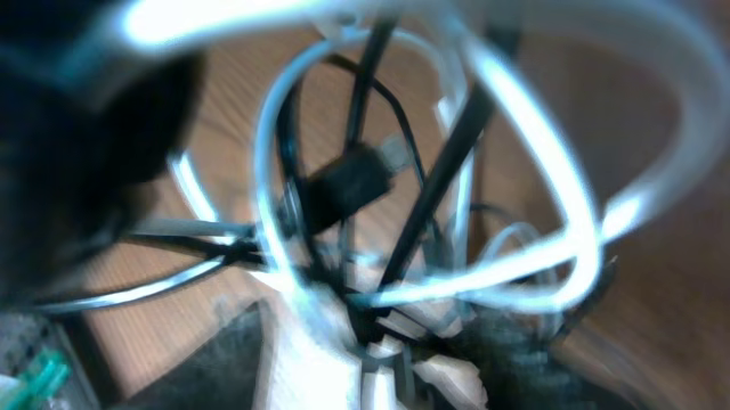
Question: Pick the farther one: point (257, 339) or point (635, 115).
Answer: point (635, 115)

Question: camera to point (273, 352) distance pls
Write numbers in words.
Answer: twenty-four centimetres

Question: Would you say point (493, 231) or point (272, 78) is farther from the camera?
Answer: point (272, 78)

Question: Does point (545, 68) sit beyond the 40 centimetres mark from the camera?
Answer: no

